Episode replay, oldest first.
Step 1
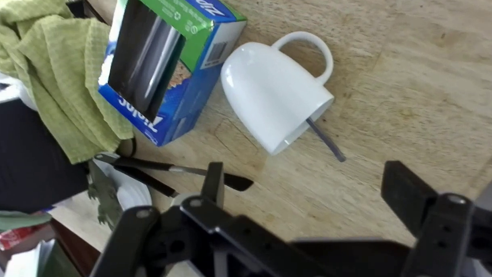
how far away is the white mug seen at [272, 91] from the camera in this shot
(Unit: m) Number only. 0.304
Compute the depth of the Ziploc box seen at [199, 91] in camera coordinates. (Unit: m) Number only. 0.397
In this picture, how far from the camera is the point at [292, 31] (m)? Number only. 0.352
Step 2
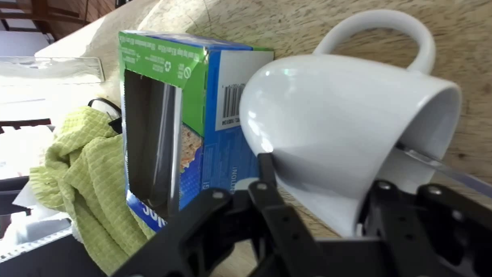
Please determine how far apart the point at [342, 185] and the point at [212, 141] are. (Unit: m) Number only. 0.125
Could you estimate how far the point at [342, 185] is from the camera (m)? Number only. 0.132
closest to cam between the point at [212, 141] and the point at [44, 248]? point at [212, 141]
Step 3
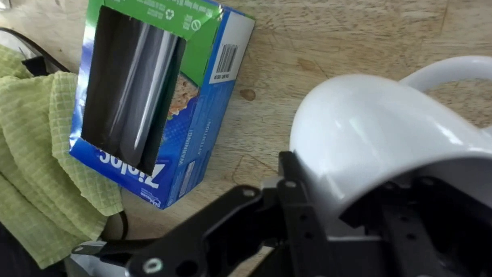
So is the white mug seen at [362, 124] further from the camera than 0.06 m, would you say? yes
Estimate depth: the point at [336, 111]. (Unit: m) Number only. 0.141
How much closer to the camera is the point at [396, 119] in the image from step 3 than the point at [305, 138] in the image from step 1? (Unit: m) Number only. 0.271
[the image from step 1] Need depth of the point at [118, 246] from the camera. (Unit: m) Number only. 0.090
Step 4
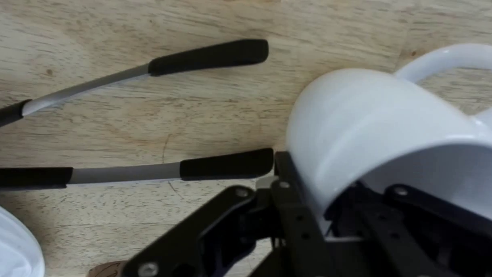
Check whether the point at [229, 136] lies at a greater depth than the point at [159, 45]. yes
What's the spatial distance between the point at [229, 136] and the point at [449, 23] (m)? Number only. 0.165
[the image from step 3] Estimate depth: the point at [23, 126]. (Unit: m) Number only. 0.361
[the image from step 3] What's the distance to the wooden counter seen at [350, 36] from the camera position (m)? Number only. 0.266
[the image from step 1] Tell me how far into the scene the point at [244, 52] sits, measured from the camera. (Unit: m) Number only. 0.320
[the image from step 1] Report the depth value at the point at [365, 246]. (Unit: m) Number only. 0.093
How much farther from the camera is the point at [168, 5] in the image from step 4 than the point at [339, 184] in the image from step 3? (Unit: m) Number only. 0.045
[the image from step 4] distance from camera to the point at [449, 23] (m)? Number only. 0.190
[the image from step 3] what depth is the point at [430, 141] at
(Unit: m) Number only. 0.116
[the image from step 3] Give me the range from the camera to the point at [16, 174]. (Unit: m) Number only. 0.378
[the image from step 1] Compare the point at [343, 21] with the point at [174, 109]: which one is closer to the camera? point at [343, 21]
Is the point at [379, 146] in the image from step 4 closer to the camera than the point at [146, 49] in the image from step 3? yes
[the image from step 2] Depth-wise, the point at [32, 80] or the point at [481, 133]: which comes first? point at [481, 133]
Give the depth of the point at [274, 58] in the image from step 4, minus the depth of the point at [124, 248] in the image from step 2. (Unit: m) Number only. -0.248
